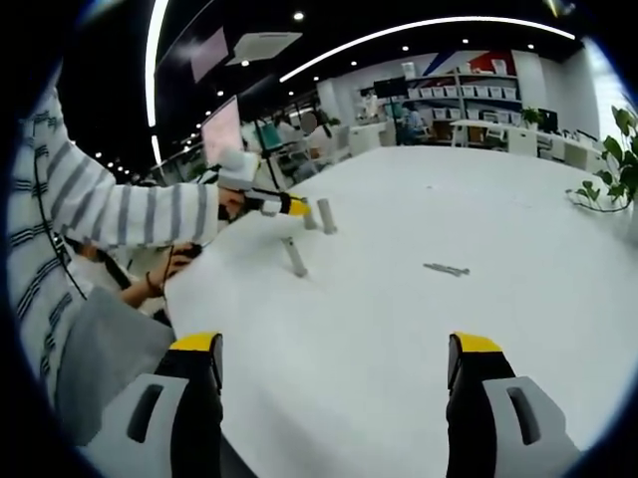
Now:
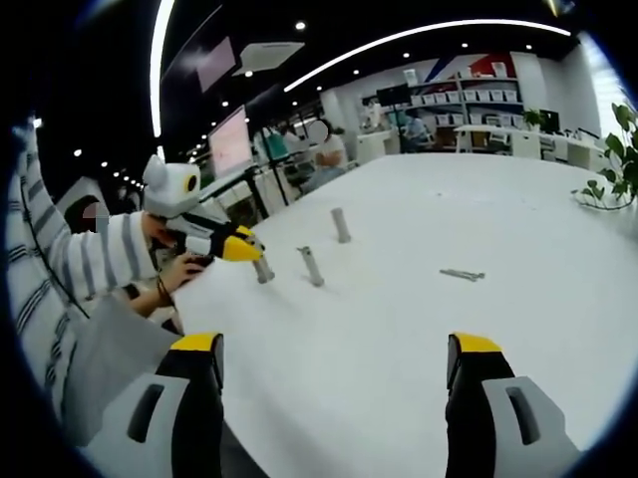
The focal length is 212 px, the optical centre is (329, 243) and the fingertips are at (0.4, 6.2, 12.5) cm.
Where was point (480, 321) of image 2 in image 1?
[468, 316]
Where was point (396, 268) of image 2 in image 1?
[380, 261]
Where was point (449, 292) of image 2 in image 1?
[435, 287]
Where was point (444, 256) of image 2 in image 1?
[431, 250]
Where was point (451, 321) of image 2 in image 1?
[436, 316]
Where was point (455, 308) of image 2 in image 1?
[440, 303]
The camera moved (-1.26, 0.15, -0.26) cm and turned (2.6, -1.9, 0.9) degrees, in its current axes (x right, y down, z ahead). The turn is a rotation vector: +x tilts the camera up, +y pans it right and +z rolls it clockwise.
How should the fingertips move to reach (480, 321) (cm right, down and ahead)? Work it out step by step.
In image 1: (468, 316)
Lens distortion: too large to triangulate
Depth by eye ≈ 16.9 cm
Right of the camera ≈ 15.9 cm
Down from the camera ≈ 8.2 cm
Offset = (right, down, depth) - fingertips = (15.9, 8.2, 16.9) - (0.4, 6.2, 12.5) = (15.5, 2.0, 4.4) cm
Between the fingers? no
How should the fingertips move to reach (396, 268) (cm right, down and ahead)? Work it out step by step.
In image 1: (380, 261)
Lens distortion: small
With the camera's turn undone = (380, 261) rotated by (-2.6, 1.9, -0.9) degrees = (388, 270)
Parallax in x = 388 - 396 = -8 px, too small to triangulate
Depth by eye ≈ 28.9 cm
Right of the camera ≈ 9.5 cm
Down from the camera ≈ 3.5 cm
Offset = (right, down, depth) - fingertips = (9.5, 3.5, 28.9) - (0.4, 6.2, 12.5) = (9.1, -2.7, 16.4) cm
Between the fingers? no
